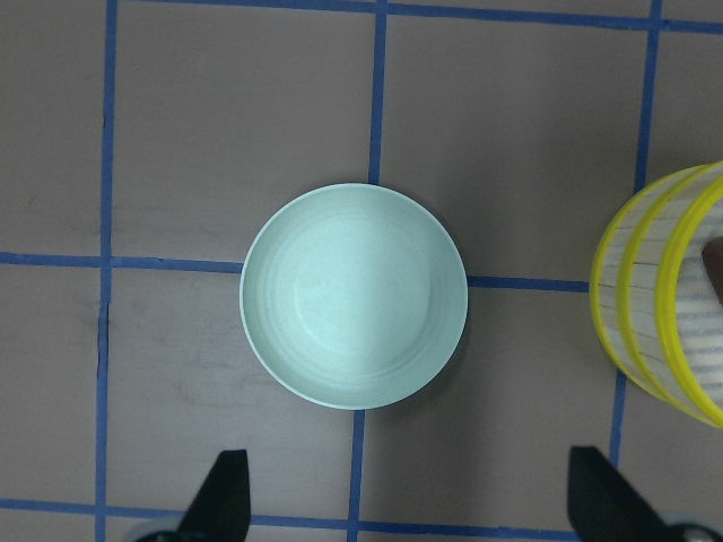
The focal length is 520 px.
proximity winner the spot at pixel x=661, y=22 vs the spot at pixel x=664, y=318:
the spot at pixel x=664, y=318
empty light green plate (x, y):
x=354, y=293
